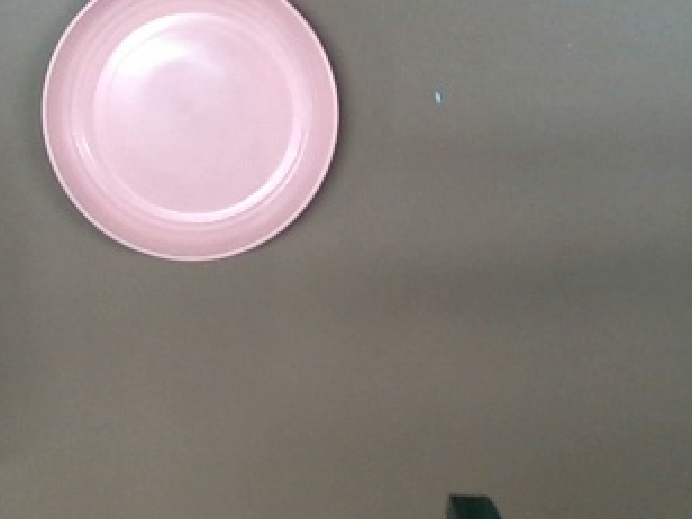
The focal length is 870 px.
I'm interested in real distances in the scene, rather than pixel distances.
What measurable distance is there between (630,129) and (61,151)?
0.39 m

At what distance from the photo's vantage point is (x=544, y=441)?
2.208 feet

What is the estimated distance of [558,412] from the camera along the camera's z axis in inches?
26.32

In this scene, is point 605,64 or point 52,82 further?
point 605,64

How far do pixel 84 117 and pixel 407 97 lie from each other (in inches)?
8.81

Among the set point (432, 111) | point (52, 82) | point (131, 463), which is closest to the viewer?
point (52, 82)

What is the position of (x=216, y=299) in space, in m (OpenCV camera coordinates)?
(-0.094, 0.029, 0.625)

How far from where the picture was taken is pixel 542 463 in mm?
678

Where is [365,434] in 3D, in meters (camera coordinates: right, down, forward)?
(0.012, 0.129, 0.660)

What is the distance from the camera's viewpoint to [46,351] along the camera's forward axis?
2.043 ft

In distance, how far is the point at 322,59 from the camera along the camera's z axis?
57.8 centimetres

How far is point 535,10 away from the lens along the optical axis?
1.955ft

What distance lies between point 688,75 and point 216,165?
32.8 cm

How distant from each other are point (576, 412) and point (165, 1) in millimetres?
419

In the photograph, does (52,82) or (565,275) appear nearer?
(52,82)

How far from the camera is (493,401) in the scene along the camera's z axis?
2.171 feet

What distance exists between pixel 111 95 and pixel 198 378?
21.5cm

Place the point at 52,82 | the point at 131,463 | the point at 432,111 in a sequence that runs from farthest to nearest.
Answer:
the point at 131,463 → the point at 432,111 → the point at 52,82

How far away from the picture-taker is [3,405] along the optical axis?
0.63 m

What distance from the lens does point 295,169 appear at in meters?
0.60

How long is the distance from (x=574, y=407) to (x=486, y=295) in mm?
110

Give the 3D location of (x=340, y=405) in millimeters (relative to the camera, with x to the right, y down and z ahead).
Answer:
(-6, 107, 653)

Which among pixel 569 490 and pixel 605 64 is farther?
pixel 569 490
